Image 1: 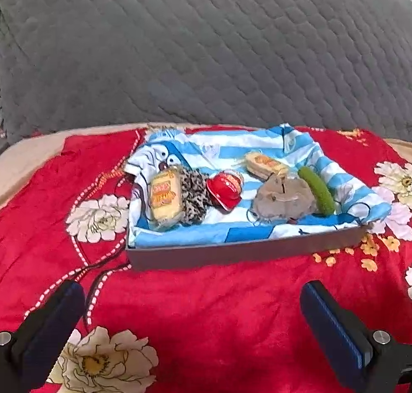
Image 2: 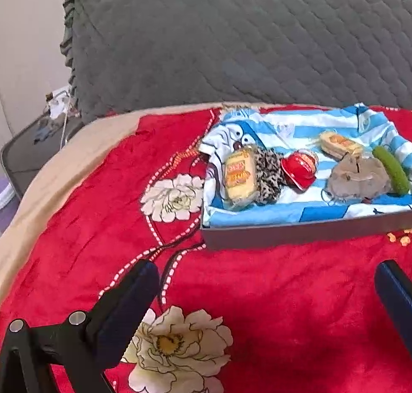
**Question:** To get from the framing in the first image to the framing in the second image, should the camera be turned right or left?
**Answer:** left

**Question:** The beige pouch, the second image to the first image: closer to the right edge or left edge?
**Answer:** left edge

